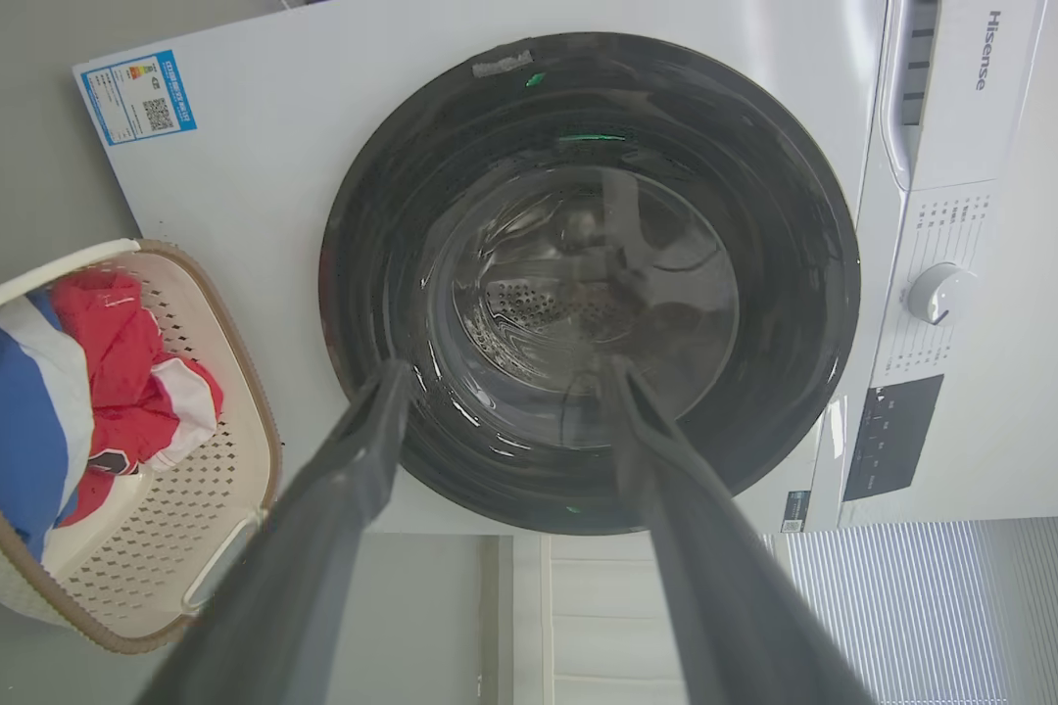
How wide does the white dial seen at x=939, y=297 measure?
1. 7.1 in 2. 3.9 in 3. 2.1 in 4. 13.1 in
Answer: 3
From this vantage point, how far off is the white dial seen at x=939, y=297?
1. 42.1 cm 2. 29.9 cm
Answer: 1
